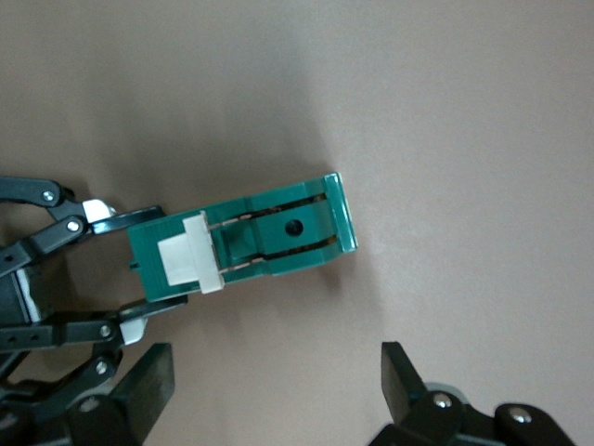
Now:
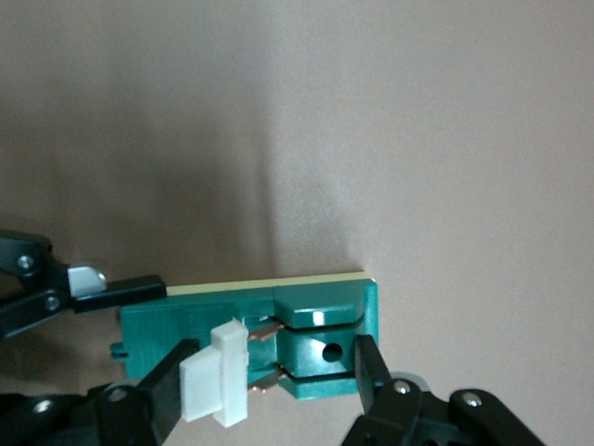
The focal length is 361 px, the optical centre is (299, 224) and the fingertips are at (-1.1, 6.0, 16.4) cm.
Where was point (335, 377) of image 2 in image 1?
[302, 251]
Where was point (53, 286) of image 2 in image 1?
[73, 214]
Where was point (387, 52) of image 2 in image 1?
out of view
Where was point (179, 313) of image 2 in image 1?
[171, 224]
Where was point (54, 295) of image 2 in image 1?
[74, 220]
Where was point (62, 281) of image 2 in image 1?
[79, 210]
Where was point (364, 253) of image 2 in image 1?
[333, 154]
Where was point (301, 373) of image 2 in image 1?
[269, 251]
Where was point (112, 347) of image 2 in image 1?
[129, 262]
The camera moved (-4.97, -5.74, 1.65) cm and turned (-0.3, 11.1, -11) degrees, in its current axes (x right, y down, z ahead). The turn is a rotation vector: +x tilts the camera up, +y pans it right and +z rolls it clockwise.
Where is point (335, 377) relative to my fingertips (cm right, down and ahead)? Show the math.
In image 1: (302, 251)
Lens distortion: small
With the camera's turn undone = (302, 251) rotated by (0.3, -11.1, 11) degrees = (227, 243)
Parallax in y = 243 − 377 = -134 px
Pixels from centre = 243 − 224 = 19 px
Depth = (focal length × move down − pixels from centre × move ahead) ÷ parallax = (361 × (-5.74) − 19 × 1.65) ÷ (-134) = (-2072.14 − 31.35) ÷ (-134) = -2103.49 ÷ (-134) = 15.7 cm
Right of the camera = (x − centre x) × depth ÷ focal length = (335 − 299) × 15.7 ÷ 361 = 1.6 cm
Down from the camera = (y − centre y) × depth ÷ focal length = (377 − 224) × 15.7 ÷ 361 = 6.7 cm
From the fingertips = (right, down, depth) − fingertips = (1.6, 6.7, 15.7) − (-1.1, 6.0, 16.4) = (2.7, 0.7, -0.7) cm
If I closed now, would that point be between the fingertips? maybe
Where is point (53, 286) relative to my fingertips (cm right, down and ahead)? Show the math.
In image 1: (73, 214)
Lens distortion: small
With the camera's turn undone = (73, 214) rotated by (0.3, -11.1, 11) degrees = (-31, 153)
Parallax in y = 153 − 286 = -133 px
Pixels from centre = 153 − 224 = -71 px
Depth = (focal length × move down − pixels from centre × move ahead) ÷ parallax = (361 × (-5.74) − (-71) × 1.65) ÷ (-133) = (-2072.14 − (-117.15)) ÷ (-133) = -1954.99 ÷ (-133) = 14.7 cm
Right of the camera ≈ -10.2 cm
Down from the camera ≈ 2.6 cm
From the fingertips = (right, down, depth) − fingertips = (-10.2, 2.6, 14.7) − (-1.1, 6.0, 16.4) = (-9.1, -3.4, -1.7) cm
If I closed now, would that point be between the fingertips? no
